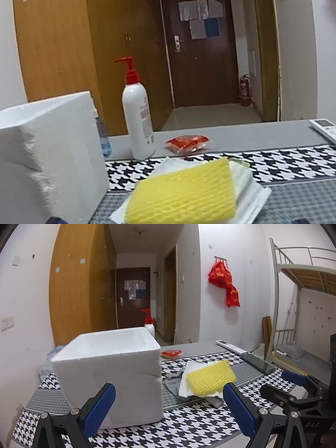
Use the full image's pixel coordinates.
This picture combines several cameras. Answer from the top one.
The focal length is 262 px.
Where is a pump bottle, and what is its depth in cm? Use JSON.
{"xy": [137, 119], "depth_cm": 48.2}
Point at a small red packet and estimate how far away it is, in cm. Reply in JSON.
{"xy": [188, 143], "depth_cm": 50.1}
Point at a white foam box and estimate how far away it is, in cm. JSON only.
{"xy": [29, 170], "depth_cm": 23.7}
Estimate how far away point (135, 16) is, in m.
2.313
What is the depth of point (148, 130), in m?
0.513
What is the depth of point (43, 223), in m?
0.259
